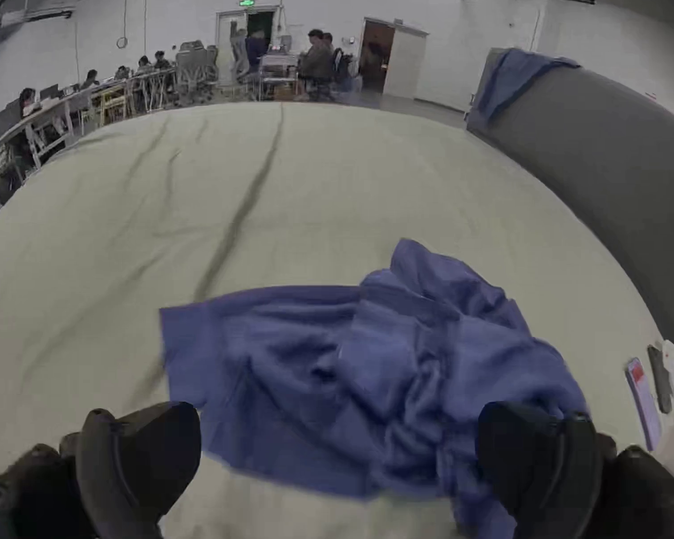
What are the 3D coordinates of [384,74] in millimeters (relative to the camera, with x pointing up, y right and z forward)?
(5200, 1257, 5425)

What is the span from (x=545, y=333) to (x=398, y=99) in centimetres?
707.9

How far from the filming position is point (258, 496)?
117 millimetres

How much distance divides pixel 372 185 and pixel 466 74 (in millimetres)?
8196

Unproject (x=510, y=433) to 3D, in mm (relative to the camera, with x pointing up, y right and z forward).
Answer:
(-70, 76, 78)

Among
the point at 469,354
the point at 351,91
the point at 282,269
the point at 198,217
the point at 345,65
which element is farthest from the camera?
the point at 351,91

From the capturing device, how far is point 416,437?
0.136 meters

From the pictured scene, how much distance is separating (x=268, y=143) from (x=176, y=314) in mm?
452

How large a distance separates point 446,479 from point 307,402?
11.1 cm

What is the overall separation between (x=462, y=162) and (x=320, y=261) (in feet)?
1.936

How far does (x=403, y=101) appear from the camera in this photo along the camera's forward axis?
5367 mm

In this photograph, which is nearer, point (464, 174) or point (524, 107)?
point (464, 174)

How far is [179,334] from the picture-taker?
18.8cm

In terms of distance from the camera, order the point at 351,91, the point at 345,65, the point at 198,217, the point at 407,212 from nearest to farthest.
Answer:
the point at 198,217 < the point at 407,212 < the point at 345,65 < the point at 351,91

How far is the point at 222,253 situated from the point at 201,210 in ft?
0.340

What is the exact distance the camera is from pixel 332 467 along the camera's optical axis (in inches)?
5.35

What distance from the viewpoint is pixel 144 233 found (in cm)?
27.3

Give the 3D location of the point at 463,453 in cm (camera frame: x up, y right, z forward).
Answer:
(-11.9, 8.3, 12.3)

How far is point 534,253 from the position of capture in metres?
0.360

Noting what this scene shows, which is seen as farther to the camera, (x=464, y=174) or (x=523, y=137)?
(x=523, y=137)

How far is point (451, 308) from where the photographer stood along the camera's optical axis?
0.716 ft

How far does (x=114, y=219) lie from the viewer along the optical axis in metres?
0.289

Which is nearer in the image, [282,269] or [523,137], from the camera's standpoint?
[282,269]
